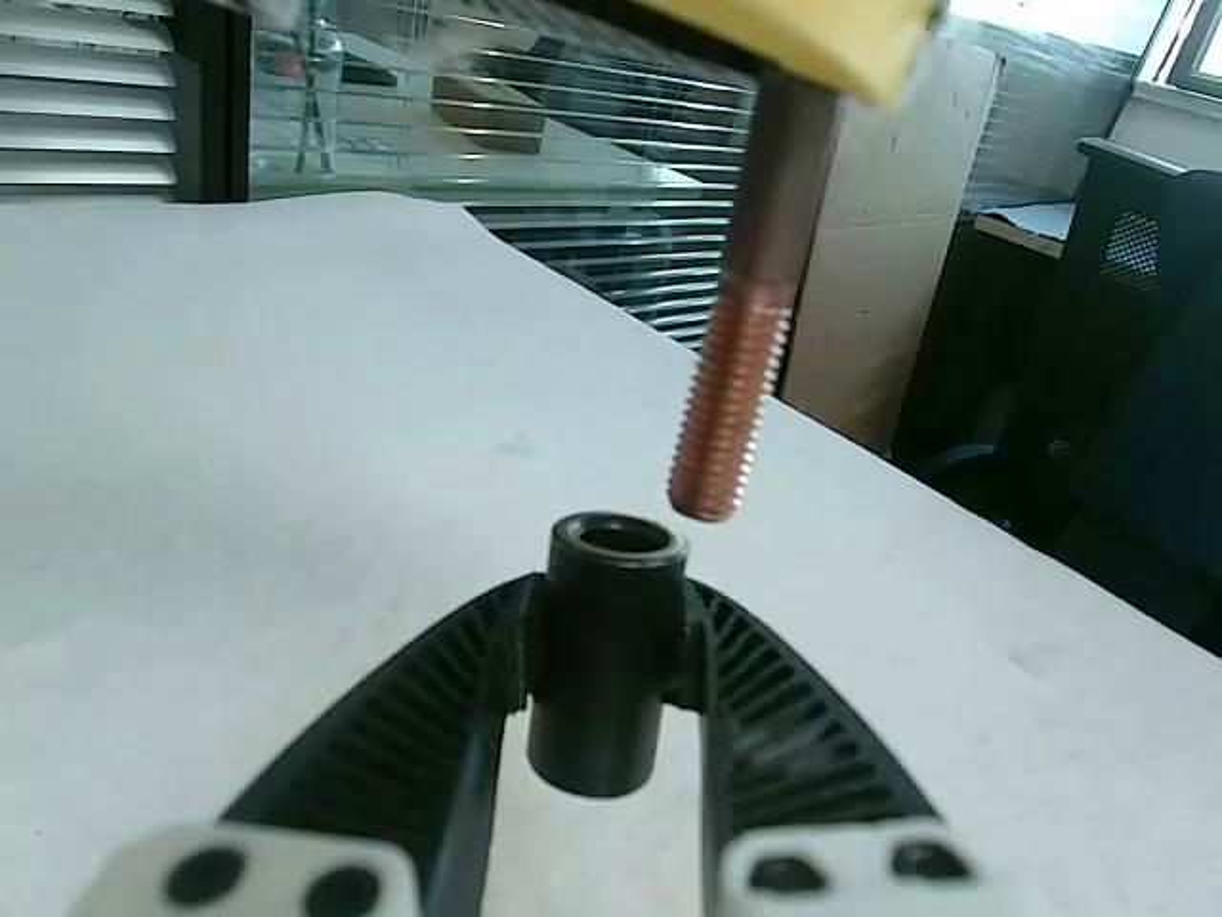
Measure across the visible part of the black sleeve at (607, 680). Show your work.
True span ≈ 4.2 cm
Opposite edges: (607, 512), (607, 797)
Span in pixels = 797 − 512 = 285 px
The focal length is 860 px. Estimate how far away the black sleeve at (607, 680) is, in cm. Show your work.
Depth = focal length × true span ÷ span in pixels = 860 × 4.2 ÷ 285 = 12.7 cm
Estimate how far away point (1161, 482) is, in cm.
51.7
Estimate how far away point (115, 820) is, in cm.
22.2
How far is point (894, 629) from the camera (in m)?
0.370
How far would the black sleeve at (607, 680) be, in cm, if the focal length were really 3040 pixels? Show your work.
Depth = focal length × true span ÷ span in pixels = 3040 × 4.2 ÷ 285 = 44.8 cm
